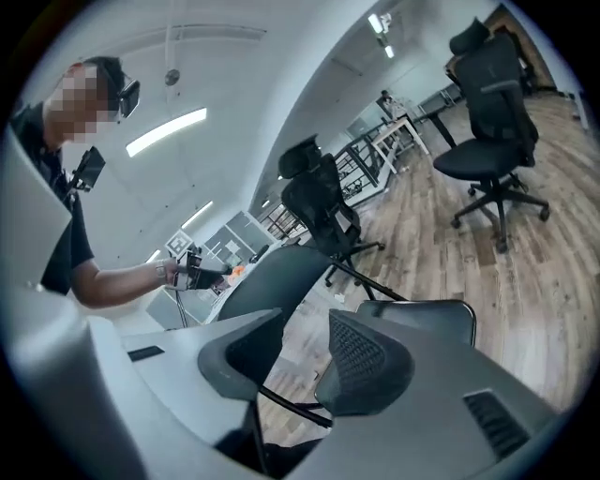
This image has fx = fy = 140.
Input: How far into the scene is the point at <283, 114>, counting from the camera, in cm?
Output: 201.6 cm
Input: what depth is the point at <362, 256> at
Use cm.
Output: 135.0 cm
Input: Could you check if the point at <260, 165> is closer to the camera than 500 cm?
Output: yes
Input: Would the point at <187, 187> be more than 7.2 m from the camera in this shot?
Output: no
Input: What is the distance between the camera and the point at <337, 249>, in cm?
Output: 105.7 cm
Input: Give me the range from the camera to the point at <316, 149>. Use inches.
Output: 29.6 in
